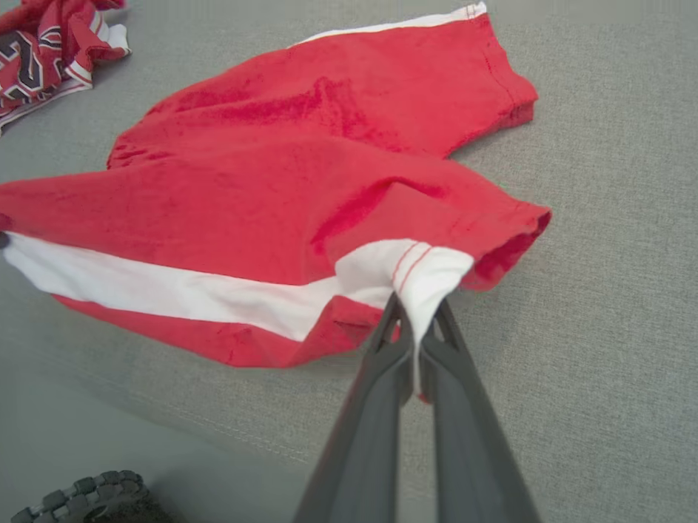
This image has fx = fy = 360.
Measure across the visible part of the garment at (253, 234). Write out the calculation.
Physical size ≈ 32.0 cm
Edge pixels: (83, 312), (532, 107)
Size in the image = sqrt((532 - 83)^2 + (312 - 107)^2) = 494 px
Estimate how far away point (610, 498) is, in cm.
20.8
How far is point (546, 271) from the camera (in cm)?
24.3
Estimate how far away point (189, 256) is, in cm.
20.2
